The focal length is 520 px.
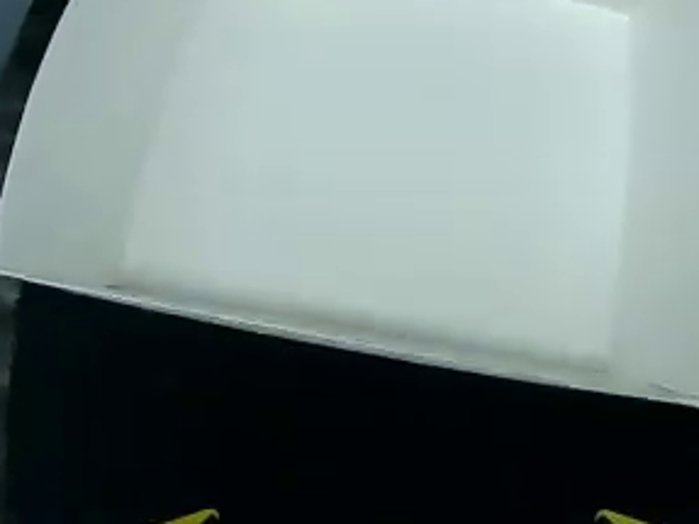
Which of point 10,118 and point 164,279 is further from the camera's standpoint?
point 10,118

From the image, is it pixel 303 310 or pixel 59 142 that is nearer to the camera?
pixel 59 142

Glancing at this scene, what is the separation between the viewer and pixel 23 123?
0.25m

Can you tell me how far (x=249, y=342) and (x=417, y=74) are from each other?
0.762ft

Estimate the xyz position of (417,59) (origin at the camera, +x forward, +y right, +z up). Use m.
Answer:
(0.371, 0.048, 0.156)

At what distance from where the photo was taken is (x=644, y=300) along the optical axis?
0.28m

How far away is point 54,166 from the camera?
11.17 inches

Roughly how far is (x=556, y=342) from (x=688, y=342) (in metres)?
0.12

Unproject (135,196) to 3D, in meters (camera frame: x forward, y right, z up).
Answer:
(0.386, -0.172, 0.056)

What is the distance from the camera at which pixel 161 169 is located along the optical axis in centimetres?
38.8

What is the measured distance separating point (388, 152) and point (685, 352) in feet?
0.78

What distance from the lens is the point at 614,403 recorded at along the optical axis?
0.32m

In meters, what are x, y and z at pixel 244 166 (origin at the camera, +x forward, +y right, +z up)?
(0.378, -0.079, 0.072)

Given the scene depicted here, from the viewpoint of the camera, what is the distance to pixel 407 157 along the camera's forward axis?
1.188ft

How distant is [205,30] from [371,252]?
0.801 ft

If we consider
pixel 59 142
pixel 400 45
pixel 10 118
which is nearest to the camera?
pixel 59 142

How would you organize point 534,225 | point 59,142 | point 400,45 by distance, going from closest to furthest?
point 59,142 < point 534,225 < point 400,45

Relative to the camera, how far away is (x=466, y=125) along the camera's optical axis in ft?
1.18

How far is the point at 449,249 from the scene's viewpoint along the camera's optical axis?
0.35 metres

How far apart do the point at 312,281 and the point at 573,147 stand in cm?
21.3

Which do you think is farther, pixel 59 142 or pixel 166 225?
pixel 166 225

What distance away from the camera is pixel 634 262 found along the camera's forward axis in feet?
0.99

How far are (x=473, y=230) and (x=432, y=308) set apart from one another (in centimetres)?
6.1
